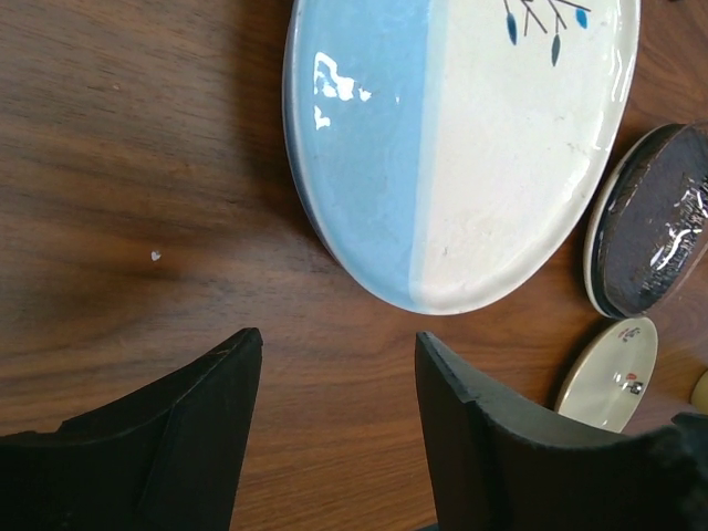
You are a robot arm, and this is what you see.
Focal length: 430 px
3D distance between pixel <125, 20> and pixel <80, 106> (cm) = 3.2
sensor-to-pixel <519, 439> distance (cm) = 6.2
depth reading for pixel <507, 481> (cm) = 6.1
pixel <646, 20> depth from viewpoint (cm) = 28.1
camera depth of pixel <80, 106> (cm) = 14.1
